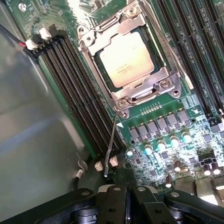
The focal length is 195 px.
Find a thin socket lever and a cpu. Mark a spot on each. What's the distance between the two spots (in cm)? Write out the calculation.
Thin socket lever: at (111, 141), depth ~ 21.5 cm
Cpu: at (126, 58), depth ~ 18.1 cm
Offset across the image ~ 8.1 cm
Depth offset = 21.5 - 18.1 = 3.4 cm
Straight-line distance = sqrt(offset across the image**2 + depth offset**2) = sqrt(8.1**2 + 3.4**2) = 8.8 cm
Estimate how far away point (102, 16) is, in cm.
18.2
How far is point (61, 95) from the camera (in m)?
0.222
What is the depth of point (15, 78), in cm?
18.4
